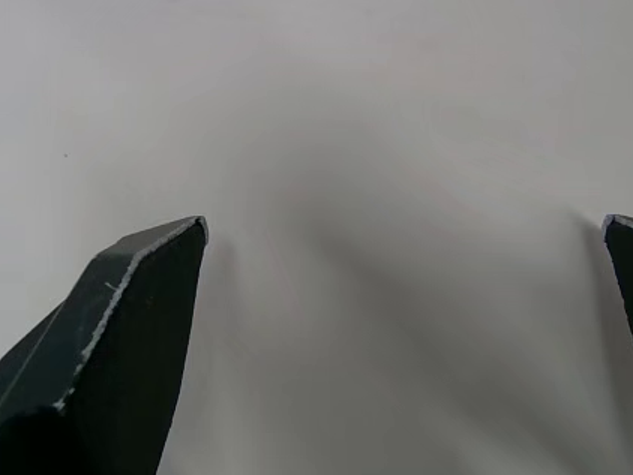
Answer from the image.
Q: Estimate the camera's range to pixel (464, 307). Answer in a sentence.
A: The camera is 0.109 m from pixel (464, 307).
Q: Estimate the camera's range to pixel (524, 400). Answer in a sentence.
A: The camera is 0.100 m from pixel (524, 400).
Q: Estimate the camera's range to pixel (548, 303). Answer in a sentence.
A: The camera is 0.105 m from pixel (548, 303).
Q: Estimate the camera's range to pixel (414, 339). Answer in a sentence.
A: The camera is 0.109 m from pixel (414, 339).
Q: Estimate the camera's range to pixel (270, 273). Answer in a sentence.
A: The camera is 0.121 m from pixel (270, 273).
